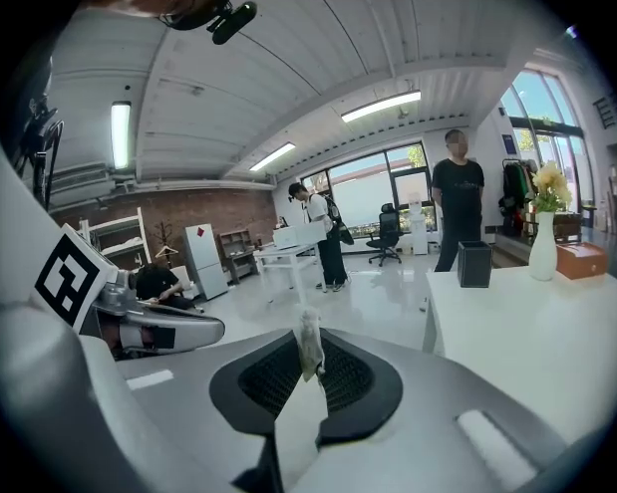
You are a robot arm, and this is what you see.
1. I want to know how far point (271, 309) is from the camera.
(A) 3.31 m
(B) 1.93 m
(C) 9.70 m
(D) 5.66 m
B
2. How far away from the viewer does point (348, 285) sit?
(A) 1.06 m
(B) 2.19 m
B
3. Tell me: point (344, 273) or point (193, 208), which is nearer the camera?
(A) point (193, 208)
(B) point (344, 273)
B
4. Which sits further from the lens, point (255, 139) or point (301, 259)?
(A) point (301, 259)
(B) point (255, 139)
B
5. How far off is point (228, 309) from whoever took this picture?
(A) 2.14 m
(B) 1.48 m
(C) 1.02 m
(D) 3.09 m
A
